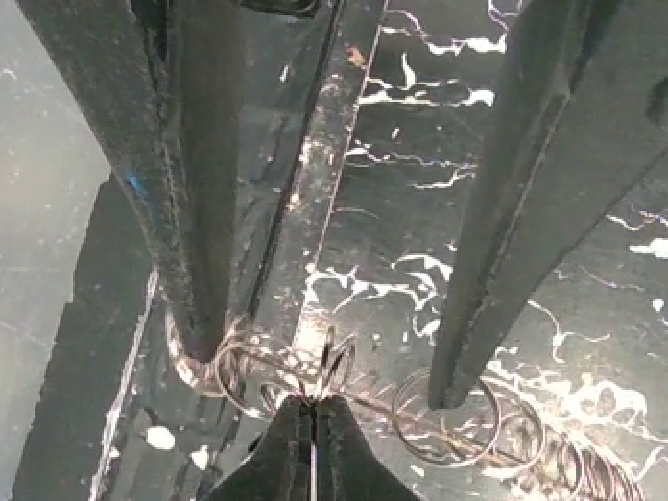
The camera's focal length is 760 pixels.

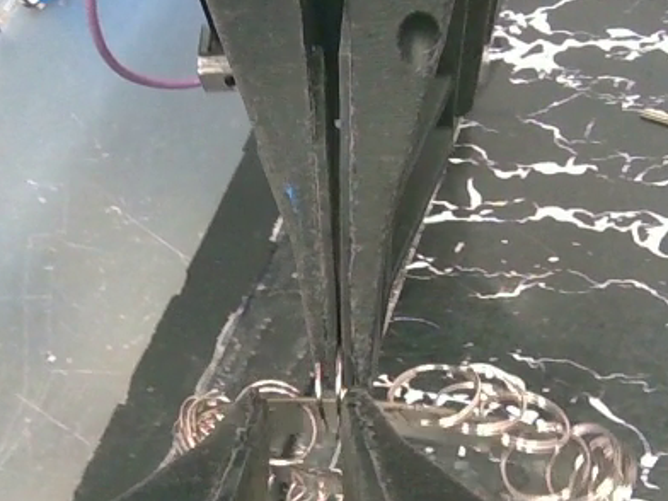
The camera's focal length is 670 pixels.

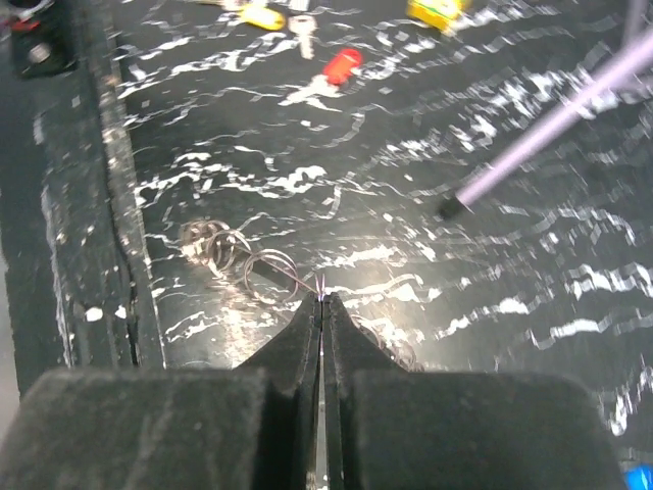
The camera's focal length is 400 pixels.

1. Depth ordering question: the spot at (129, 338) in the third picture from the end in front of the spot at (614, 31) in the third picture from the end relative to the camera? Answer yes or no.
no
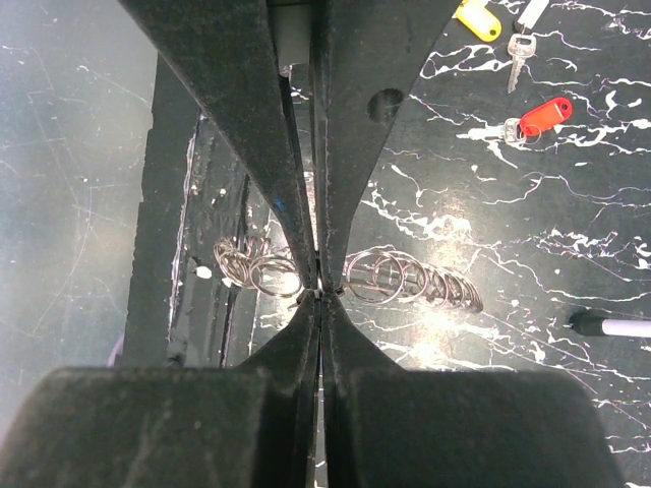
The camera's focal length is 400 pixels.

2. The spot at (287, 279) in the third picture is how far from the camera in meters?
The picture puts the spot at (287, 279) in the third picture at a depth of 0.414 metres.
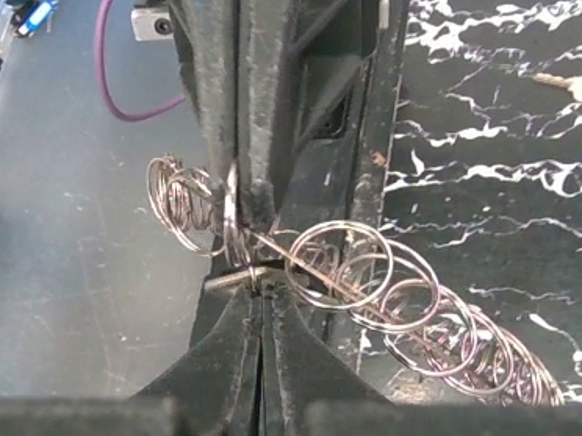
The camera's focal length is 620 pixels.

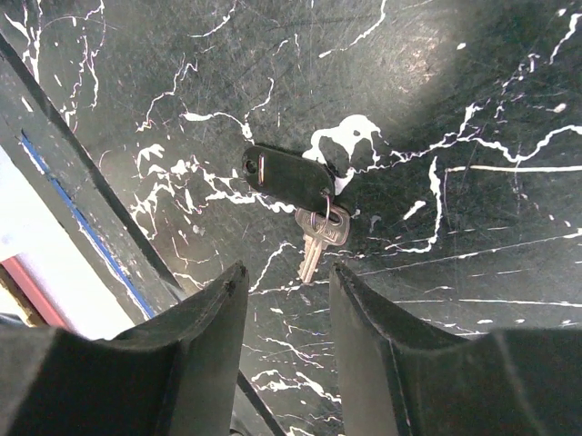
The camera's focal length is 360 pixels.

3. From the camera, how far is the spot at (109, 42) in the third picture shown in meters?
The camera is separated from the spot at (109, 42) in the third picture shown by 0.458 metres.
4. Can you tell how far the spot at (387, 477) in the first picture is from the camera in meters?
Seen from the camera, the spot at (387, 477) in the first picture lies at a depth of 0.099 metres.
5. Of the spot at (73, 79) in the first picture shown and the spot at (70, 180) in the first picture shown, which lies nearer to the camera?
Weighing the spot at (73, 79) in the first picture shown against the spot at (70, 180) in the first picture shown for camera distance, the nearer is the spot at (73, 79) in the first picture shown.
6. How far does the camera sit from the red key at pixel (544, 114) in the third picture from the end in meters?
Judging by eye, the red key at pixel (544, 114) in the third picture from the end is 0.368 metres from the camera.
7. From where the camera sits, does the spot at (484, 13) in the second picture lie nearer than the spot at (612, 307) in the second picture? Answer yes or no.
yes
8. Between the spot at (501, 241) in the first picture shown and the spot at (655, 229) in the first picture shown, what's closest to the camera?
Looking at the spot at (501, 241) in the first picture shown and the spot at (655, 229) in the first picture shown, what sits nearer the lens is the spot at (501, 241) in the first picture shown.
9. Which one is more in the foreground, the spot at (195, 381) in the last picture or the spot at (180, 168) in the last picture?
Of the spot at (180, 168) in the last picture and the spot at (195, 381) in the last picture, the one nearer the lens is the spot at (195, 381) in the last picture.
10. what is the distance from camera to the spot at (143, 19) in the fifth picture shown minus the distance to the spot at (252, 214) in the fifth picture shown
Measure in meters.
The offset in depth of the spot at (143, 19) in the fifth picture shown relative to the spot at (252, 214) in the fifth picture shown is 0.058 metres.
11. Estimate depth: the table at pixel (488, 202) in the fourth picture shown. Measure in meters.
From where the picture was taken, the table at pixel (488, 202) in the fourth picture shown is about 0.385 metres away.
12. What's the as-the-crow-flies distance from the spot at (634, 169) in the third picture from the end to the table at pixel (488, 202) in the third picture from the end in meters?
Taking depth into account, the spot at (634, 169) in the third picture from the end and the table at pixel (488, 202) in the third picture from the end are 0.131 metres apart.
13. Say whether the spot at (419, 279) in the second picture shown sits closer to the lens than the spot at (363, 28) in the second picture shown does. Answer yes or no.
no
